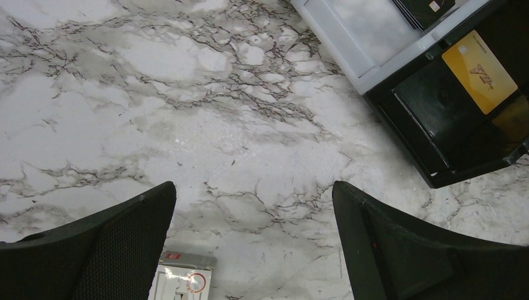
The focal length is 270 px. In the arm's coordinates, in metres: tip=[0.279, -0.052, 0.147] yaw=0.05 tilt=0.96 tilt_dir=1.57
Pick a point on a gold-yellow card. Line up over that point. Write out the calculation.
Gold-yellow card: at (475, 65)
Going straight down, the gripper lands at: (248, 181)
Error right in the picture ≈ 0.258 m
Error up in the picture ≈ 0.131 m
Picture right, in the arm's axes = (cos(yaw), sin(yaw)) = (cos(0.05), sin(0.05)) = (0.999, 0.050)
Picture up, in the arm's axes = (-sin(yaw), cos(yaw)) = (-0.050, 0.999)
Move = error right · picture right + error up · picture up = 0.258 · (0.999, 0.050) + 0.131 · (-0.050, 0.999) = (0.251, 0.144) m
Target = tip + move = (0.279, -0.052) + (0.251, 0.144) = (0.530, 0.092) m
Length of the move = √(0.251² + 0.144²) = 0.289 m
Already lined up (within 0.02 m)? 0.289 ≥ 0.02, so no
